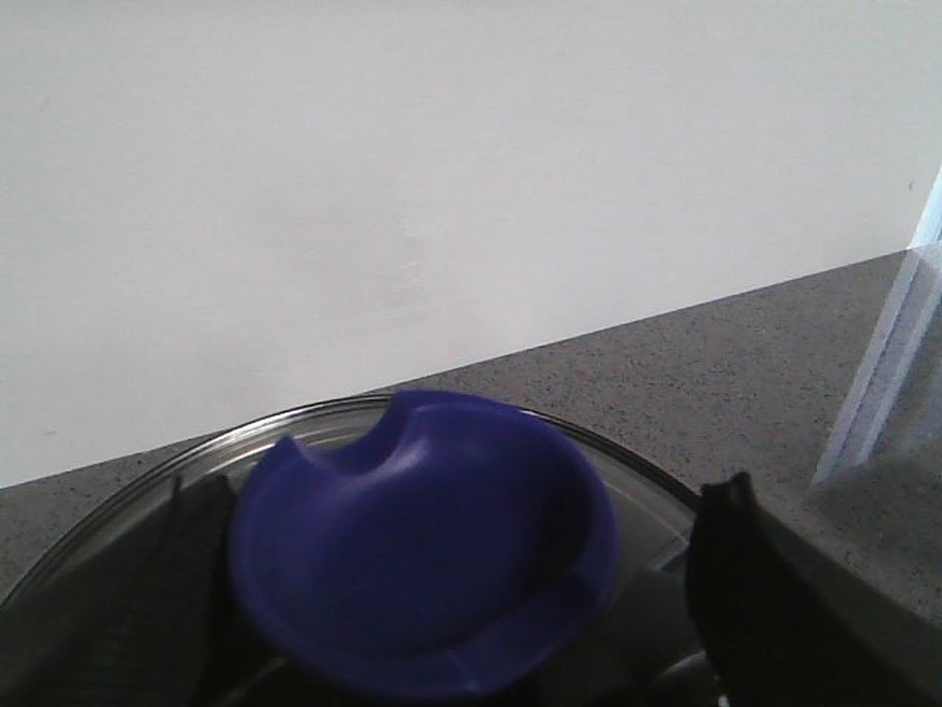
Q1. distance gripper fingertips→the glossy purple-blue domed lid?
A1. About 1.1 cm.

